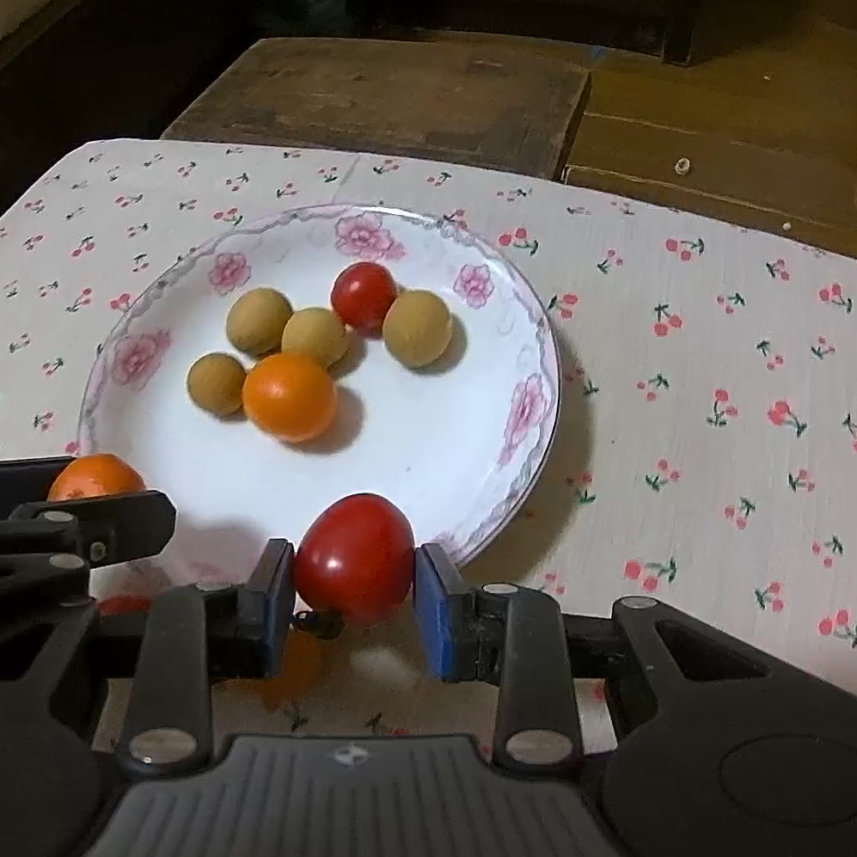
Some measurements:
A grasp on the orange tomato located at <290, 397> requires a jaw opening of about 3.6 cm.
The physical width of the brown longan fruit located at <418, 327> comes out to 2.9 cm.
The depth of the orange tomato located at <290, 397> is 23.3 cm.
